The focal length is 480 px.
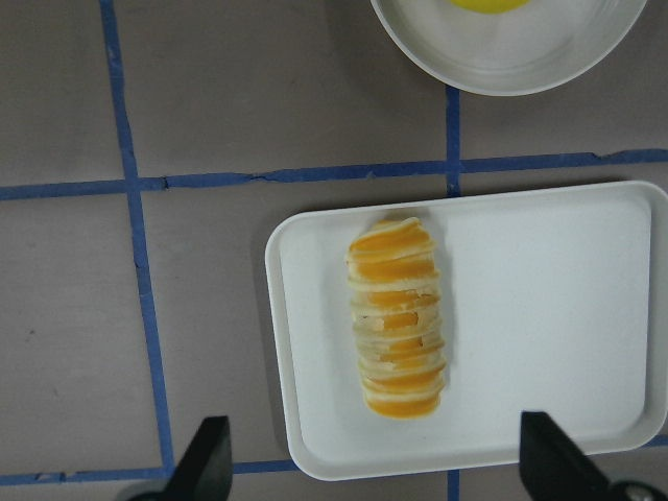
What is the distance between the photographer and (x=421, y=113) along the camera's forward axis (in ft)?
1.145

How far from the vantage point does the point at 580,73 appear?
322 millimetres

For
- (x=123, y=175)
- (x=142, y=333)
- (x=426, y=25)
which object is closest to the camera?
(x=426, y=25)

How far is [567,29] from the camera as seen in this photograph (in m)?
0.333

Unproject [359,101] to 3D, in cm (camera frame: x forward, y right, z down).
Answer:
(34.7, 1.4, -10.5)

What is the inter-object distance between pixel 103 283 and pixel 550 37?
1.222ft

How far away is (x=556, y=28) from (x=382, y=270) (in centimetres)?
20.7

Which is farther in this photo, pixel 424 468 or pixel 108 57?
pixel 424 468

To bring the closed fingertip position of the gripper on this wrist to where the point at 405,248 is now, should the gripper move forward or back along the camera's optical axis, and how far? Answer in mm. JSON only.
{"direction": "forward", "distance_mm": 171}

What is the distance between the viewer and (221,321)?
1.238 ft

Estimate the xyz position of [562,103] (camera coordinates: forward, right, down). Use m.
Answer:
(0.350, 0.161, -0.104)

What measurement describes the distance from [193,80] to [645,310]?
15.20 inches

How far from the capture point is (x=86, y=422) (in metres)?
0.391

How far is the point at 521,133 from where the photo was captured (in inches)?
13.90

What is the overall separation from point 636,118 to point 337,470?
1.176ft

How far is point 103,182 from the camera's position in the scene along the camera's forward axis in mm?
354

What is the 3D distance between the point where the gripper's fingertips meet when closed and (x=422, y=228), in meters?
0.208

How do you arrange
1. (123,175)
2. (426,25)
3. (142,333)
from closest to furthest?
(426,25) → (123,175) → (142,333)

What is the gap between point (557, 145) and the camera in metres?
0.355

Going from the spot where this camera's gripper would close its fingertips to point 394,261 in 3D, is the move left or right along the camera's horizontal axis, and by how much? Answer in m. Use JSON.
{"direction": "right", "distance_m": 0.026}

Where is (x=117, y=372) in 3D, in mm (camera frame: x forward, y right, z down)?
(384, -177, 99)

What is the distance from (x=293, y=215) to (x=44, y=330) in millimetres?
216

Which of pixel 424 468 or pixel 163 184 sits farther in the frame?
pixel 424 468

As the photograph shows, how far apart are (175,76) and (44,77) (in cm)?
9.3

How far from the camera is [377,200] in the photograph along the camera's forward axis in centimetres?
36.1

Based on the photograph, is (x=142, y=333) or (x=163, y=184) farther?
(x=142, y=333)

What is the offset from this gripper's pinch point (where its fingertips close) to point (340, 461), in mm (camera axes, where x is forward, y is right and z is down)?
(241, -10, 118)
